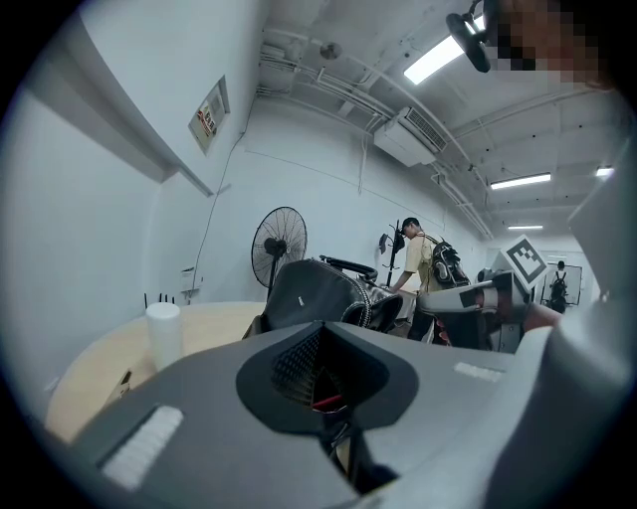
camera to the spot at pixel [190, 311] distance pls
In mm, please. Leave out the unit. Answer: 454
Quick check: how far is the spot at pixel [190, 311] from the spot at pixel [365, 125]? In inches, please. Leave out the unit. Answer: 111.2
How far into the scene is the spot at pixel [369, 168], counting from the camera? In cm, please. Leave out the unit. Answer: 201.5
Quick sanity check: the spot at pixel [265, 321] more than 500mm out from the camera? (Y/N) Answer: N.
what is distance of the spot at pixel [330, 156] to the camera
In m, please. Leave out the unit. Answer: 1.793
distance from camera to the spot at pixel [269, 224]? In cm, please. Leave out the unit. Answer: 127.5
